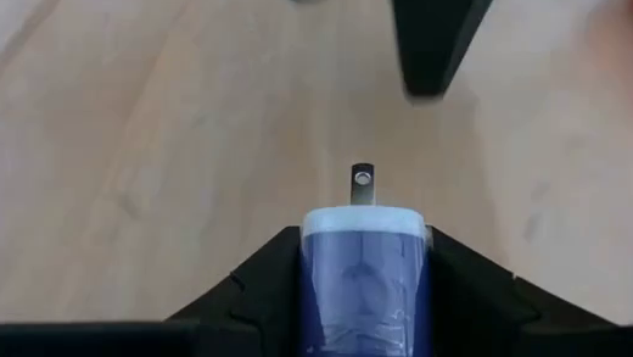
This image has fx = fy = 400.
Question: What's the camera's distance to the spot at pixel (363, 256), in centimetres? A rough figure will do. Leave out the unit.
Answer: 8

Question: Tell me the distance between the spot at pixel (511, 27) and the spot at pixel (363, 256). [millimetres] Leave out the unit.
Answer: 220

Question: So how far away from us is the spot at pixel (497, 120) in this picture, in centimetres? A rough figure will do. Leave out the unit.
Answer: 18

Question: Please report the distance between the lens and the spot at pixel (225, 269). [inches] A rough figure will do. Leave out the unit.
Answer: 5

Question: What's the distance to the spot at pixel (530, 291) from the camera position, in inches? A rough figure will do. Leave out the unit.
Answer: 3

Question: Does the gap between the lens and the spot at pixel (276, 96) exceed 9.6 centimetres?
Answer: Yes

